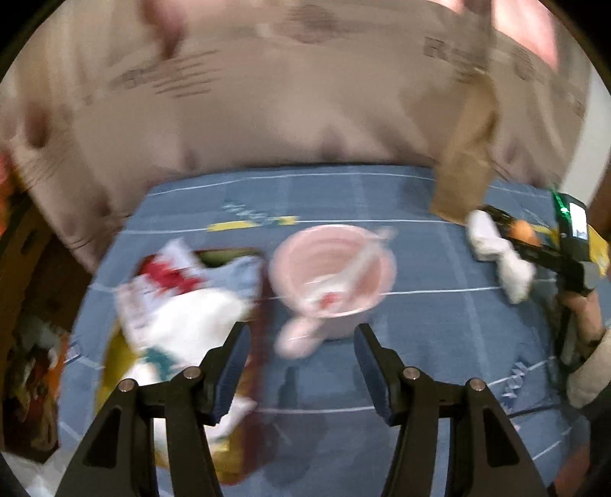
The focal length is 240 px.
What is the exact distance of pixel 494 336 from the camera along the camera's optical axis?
201 millimetres

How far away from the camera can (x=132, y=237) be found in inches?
13.90

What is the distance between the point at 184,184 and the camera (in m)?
0.440

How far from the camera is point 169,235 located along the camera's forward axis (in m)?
0.351

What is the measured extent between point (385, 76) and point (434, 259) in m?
0.305

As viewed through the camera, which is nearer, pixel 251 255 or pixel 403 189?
pixel 251 255

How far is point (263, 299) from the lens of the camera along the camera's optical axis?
0.869 feet

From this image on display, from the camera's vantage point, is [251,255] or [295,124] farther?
[295,124]

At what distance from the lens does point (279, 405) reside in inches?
7.58

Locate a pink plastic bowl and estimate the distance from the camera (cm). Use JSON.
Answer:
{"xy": [332, 267], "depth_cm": 24.3}

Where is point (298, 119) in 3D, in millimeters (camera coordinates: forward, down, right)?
(351, -248, -6)

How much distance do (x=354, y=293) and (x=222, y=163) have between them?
0.374m

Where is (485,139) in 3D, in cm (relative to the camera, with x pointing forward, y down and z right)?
(19.7, -15.7, 23.5)

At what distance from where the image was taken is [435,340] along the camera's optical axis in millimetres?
213

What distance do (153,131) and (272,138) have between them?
0.255 metres

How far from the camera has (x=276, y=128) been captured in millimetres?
364

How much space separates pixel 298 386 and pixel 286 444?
0.198 feet

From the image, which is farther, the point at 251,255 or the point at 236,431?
the point at 251,255
